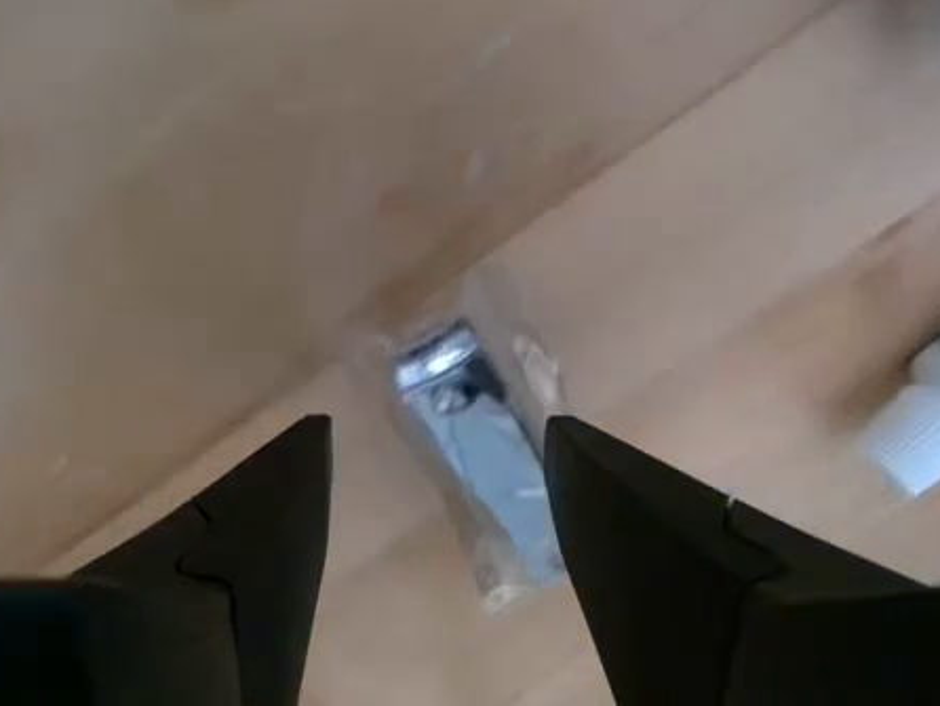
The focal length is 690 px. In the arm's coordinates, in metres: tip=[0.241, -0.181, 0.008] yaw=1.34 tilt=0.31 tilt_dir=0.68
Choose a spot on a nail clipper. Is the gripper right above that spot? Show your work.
Nail clipper: at (481, 473)
Spot straight below the gripper: (414, 393)
Gap right in the picture ≈ 0.014 m
Gap up in the picture ≈ -0.020 m
Picture right, in the arm's axes = (cos(yaw), sin(yaw)) = (cos(1.34), sin(1.34)) = (0.229, 0.973)
Picture up, in the arm's axes = (-sin(yaw), cos(yaw)) = (-0.973, 0.229)
Move = gap right × picture right + gap up × picture up = 0.014 × (0.229, 0.973) + (-0.020) × (-0.973, 0.229) = (0.023, 0.009) m
Target = tip + move = (0.241, -0.181) + (0.023, 0.009) = (0.264, -0.172) m
Length of the move = √(0.023² + 0.009²) = 0.025 m
Lined up (within 0.02 m)? 0.025 ≥ 0.02, so no
